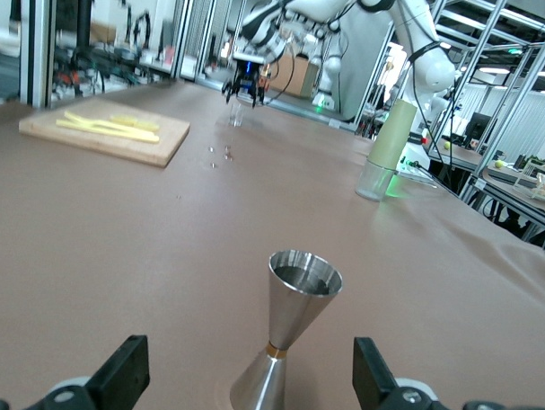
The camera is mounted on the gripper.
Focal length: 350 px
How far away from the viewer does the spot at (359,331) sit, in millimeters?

361

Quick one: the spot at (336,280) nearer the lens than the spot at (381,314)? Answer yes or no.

Yes

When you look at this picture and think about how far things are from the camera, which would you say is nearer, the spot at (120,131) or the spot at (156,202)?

spot at (156,202)

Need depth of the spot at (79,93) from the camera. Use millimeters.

931

